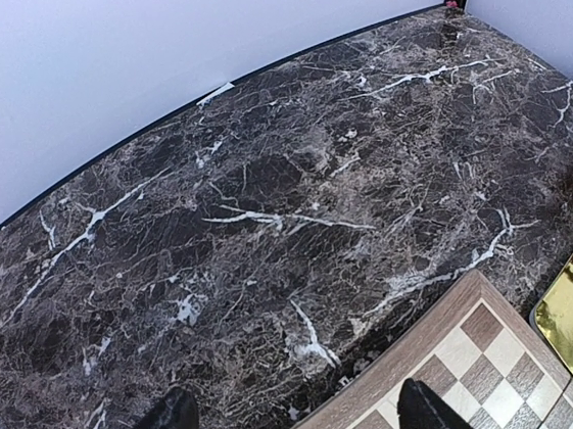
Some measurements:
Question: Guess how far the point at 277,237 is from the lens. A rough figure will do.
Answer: 0.33 m

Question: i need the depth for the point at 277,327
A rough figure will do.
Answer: 0.29 m

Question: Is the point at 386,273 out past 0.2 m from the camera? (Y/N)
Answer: Y

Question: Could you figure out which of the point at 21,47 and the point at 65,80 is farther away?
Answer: the point at 65,80

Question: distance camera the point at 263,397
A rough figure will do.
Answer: 0.26 m

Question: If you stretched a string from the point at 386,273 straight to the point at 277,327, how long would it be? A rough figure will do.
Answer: 0.11 m

